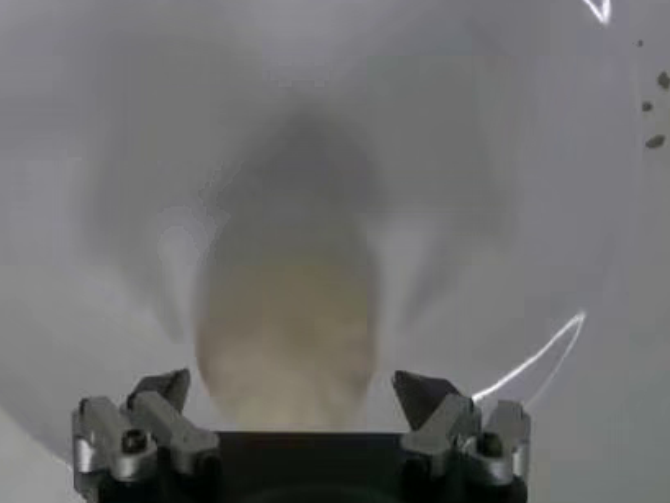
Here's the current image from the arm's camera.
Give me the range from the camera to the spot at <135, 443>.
140 millimeters
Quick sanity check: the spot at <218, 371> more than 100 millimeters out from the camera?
Yes
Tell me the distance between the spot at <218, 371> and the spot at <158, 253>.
62 millimeters
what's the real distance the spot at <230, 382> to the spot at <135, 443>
110 millimeters
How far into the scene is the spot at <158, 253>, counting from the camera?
239 millimeters
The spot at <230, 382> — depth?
249 millimeters
